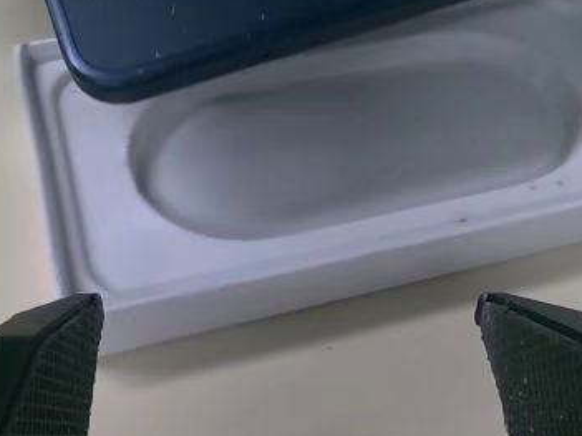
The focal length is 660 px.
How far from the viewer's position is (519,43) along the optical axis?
0.211m

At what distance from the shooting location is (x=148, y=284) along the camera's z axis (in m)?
0.150

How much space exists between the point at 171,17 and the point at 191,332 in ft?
0.232

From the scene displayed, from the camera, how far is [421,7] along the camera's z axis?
0.490 feet

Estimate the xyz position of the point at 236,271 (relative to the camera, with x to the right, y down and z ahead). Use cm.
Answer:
(-1.3, 1.2, 15.1)

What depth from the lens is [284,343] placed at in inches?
6.10

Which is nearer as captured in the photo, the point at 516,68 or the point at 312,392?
the point at 312,392

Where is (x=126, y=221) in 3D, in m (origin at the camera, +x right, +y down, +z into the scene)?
(-0.042, 0.001, 0.165)

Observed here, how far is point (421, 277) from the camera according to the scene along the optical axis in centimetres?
16.8

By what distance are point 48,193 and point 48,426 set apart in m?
0.105

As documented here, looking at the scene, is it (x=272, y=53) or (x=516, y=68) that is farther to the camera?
(x=516, y=68)

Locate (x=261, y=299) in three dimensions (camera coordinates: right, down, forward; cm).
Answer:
(-0.7, 1.9, 15.4)

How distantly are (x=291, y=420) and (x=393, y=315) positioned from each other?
0.037 meters

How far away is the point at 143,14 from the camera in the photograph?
0.137 meters

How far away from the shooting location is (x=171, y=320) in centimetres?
14.9

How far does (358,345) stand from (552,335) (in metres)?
0.076

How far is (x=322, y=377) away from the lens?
150 millimetres

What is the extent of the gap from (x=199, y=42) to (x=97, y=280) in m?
0.060

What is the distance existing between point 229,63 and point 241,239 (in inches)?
1.94

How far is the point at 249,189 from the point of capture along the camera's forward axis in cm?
18.1
